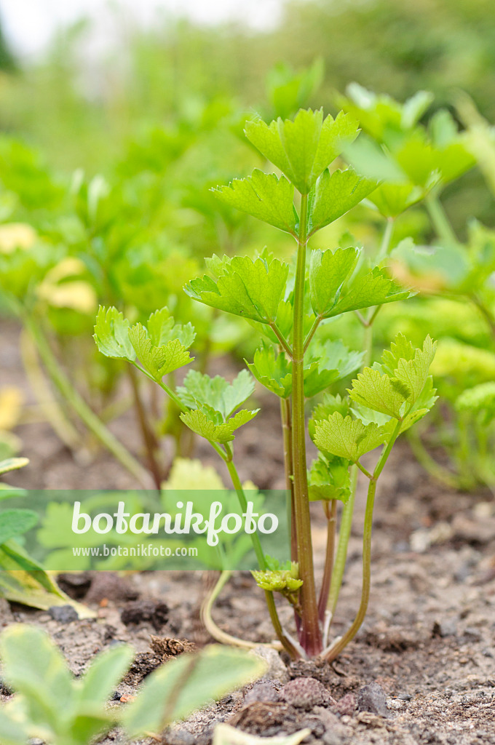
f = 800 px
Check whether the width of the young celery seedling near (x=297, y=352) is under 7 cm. nope
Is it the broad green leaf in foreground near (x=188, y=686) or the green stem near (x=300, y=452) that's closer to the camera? the broad green leaf in foreground
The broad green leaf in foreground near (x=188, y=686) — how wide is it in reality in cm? 1.5 cm
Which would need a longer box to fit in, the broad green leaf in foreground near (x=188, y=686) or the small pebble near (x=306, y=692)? the broad green leaf in foreground
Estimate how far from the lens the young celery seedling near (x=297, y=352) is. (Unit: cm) 29.7 cm
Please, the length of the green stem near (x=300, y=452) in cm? 18.2 cm
